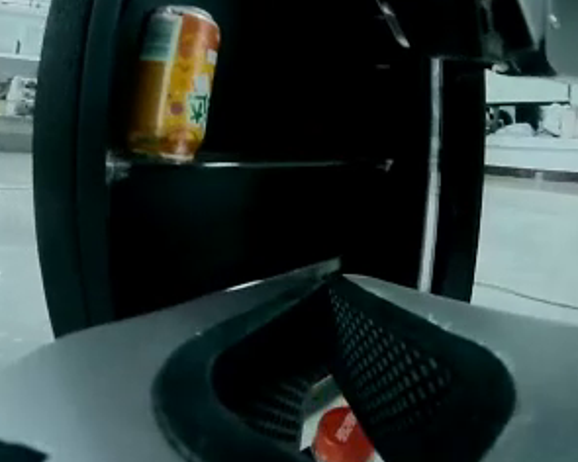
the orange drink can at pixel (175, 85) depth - 17.7 centimetres.
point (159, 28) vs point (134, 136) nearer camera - Point (159, 28).
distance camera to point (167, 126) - 18.5 centimetres.
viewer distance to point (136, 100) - 18.1 centimetres.
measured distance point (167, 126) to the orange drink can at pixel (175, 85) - 2.8 centimetres.
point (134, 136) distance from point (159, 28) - 7.6 centimetres.
